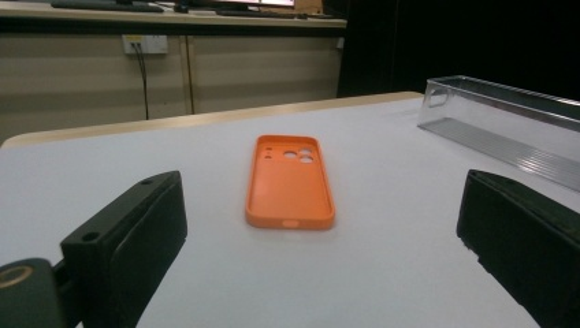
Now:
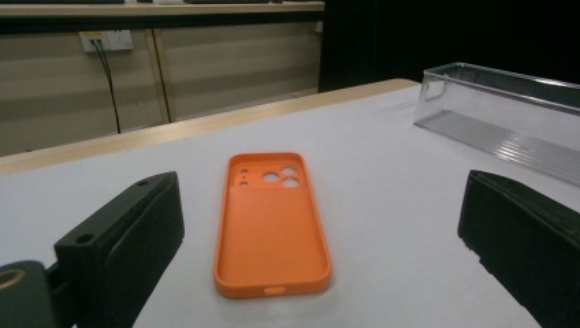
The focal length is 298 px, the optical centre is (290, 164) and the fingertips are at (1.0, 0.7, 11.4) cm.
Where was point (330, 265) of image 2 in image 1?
[334, 211]
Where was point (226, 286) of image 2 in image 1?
[254, 216]
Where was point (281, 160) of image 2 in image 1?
[299, 143]
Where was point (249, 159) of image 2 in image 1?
[273, 139]
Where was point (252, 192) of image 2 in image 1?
[275, 164]
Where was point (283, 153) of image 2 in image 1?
[302, 137]
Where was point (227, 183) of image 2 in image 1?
[255, 155]
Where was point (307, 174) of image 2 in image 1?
[320, 155]
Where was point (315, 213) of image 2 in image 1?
[325, 180]
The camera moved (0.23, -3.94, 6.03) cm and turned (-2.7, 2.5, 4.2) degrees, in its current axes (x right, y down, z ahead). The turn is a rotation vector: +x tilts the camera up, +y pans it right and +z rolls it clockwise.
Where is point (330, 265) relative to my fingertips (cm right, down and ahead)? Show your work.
Same point in image 1: (334, 211)
Lens distortion: small
With the camera's turn undone = (334, 211) rotated by (2.7, -2.5, -4.2) degrees = (323, 194)
Shift in y = 194 - 265 = -71 px
Pixels from centre = 194 - 164 = 30 px
Depth = (focal length * move down - pixels from centre * move ahead) / shift = (298 * (-3.94) - 30 * 6.03) / (-71) = (-1174.12 - 180.9) / (-71) = -1355.02 / (-71) = 19.1 cm
Right of the camera = (x - centre x) * depth / focal length = (330 - 290) * 19.1 / 298 = 2.6 cm
Down from the camera = (y - centre y) * depth / focal length = (265 - 164) * 19.1 / 298 = 6.5 cm
Offset = (right, down, depth) - fingertips = (2.6, 6.5, 19.1) - (1.0, 0.7, 11.4) = (1.6, 5.8, 7.7) cm
If I closed now, would that point be between the fingertips? no
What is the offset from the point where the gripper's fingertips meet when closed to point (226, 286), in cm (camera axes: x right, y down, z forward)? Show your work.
Same point in image 1: (254, 216)
Lens distortion: small
With the camera's turn undone = (254, 216) rotated by (2.7, -2.5, -4.2) degrees = (244, 205)
Shift in y = 205 - 286 = -81 px
Pixels from centre = 205 - 164 = 41 px
Depth = (focal length * move down - pixels from centre * move ahead) / shift = (298 * (-3.94) - 41 * 6.03) / (-81) = (-1174.12 - 247.23) / (-81) = -1421.35 / (-81) = 17.5 cm
Right of the camera = (x - centre x) * depth / focal length = (226 - 290) * 17.5 / 298 = -3.8 cm
Down from the camera = (y - centre y) * depth / focal length = (286 - 164) * 17.5 / 298 = 7.2 cm
Offset = (right, down, depth) - fingertips = (-3.8, 7.2, 17.5) - (1.0, 0.7, 11.4) = (-4.8, 6.5, 6.1) cm
If I closed now, would that point be between the fingertips? no
